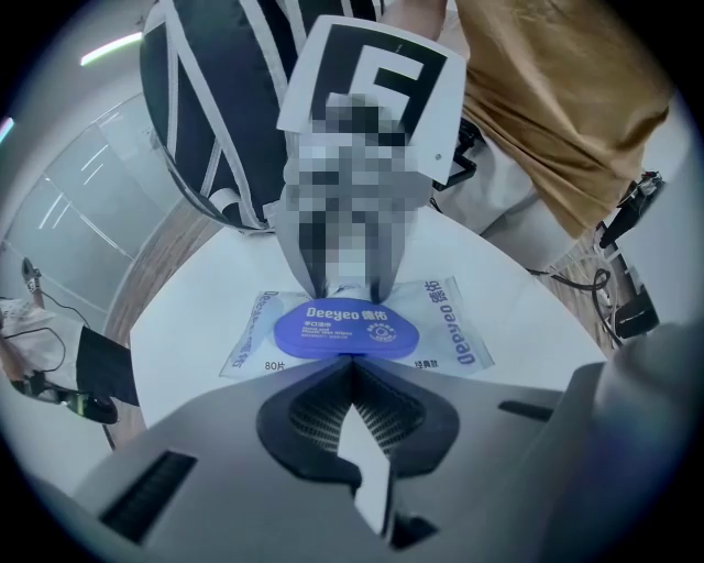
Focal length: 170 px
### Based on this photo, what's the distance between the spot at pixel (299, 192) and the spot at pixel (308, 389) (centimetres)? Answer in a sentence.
Taking depth into account, the spot at pixel (299, 192) and the spot at pixel (308, 389) are 12.2 centimetres apart.

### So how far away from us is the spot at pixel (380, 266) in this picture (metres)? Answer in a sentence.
In camera coordinates, the spot at pixel (380, 266) has a depth of 0.142 metres.

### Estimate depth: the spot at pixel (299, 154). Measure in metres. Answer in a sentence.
The spot at pixel (299, 154) is at a depth of 0.076 metres.

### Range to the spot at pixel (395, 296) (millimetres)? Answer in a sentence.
Looking through the camera, the spot at pixel (395, 296) is about 178 millimetres away.

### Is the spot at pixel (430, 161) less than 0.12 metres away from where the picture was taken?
yes

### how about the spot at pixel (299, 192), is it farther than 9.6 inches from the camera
no

